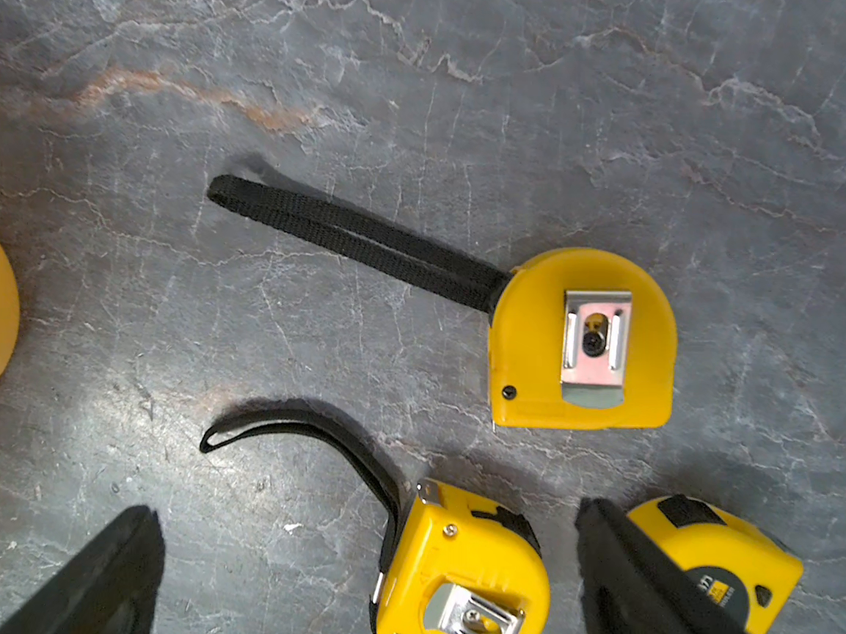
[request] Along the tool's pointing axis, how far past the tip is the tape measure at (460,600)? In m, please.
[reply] 0.043
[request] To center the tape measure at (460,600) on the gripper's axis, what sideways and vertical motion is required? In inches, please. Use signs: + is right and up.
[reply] +1.3, -3.4
